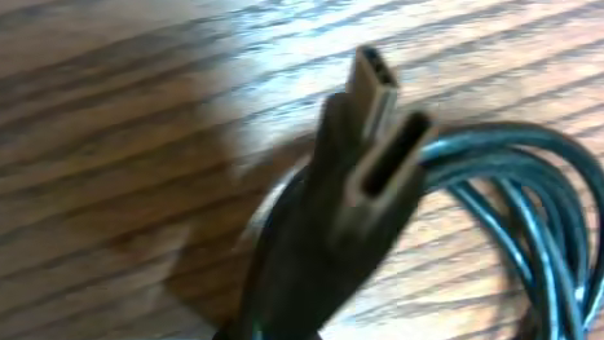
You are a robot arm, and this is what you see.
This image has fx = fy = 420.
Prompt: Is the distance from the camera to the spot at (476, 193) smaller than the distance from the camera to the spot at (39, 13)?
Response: no

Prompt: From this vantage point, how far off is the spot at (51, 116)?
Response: 7.5 centimetres

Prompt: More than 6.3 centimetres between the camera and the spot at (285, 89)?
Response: yes

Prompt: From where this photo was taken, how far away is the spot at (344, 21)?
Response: 8.9 centimetres

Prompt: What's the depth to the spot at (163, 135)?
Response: 8.2 centimetres

